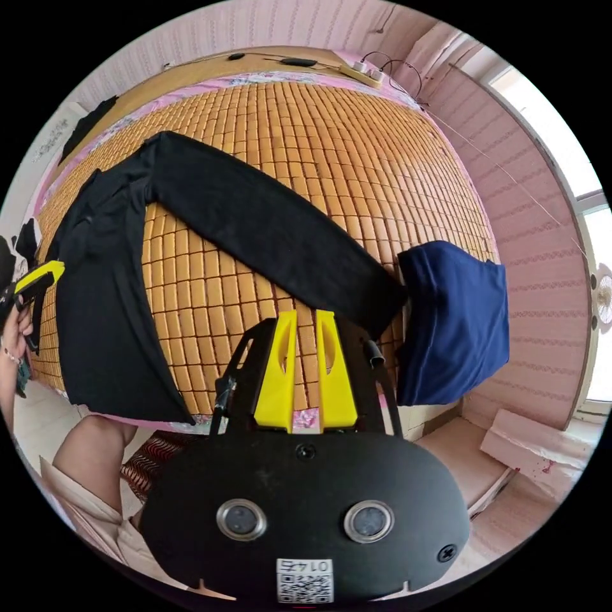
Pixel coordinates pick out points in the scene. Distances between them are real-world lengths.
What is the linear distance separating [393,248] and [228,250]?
24.3 cm

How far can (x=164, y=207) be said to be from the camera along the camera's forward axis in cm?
19.9

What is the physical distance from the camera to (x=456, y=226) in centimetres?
28.3

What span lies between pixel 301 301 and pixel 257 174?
0.21 meters

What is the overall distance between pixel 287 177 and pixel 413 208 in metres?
0.23

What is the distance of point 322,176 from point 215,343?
29.7 centimetres

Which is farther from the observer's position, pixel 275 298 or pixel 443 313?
pixel 275 298

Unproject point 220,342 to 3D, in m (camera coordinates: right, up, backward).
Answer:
(-0.112, -0.037, -0.214)

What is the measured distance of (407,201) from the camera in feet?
0.87

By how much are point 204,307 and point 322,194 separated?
9.27 inches

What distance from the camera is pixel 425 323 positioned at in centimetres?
18.0

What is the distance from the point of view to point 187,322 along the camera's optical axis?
207mm

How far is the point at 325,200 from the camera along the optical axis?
0.784 feet

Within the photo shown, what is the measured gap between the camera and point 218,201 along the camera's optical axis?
0.21 metres

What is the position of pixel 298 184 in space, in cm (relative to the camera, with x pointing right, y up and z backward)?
(-1.4, 19.6, -23.3)

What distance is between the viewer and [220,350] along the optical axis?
21.4 cm

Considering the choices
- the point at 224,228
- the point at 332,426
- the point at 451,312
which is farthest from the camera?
the point at 224,228

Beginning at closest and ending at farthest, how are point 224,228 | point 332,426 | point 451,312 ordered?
1. point 332,426
2. point 451,312
3. point 224,228

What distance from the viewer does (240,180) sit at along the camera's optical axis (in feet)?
0.71

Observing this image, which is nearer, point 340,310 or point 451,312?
point 451,312

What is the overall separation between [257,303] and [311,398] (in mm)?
147

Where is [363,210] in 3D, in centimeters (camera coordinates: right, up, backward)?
(8.7, 16.2, -24.7)

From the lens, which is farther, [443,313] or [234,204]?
[234,204]
